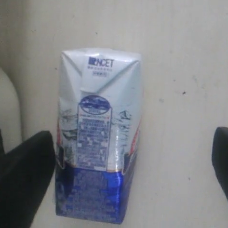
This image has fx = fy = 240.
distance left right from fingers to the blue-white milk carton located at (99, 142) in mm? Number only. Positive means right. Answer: -20
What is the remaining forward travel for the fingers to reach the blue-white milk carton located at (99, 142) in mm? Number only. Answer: 12
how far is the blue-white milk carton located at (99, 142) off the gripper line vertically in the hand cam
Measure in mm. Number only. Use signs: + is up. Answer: +6
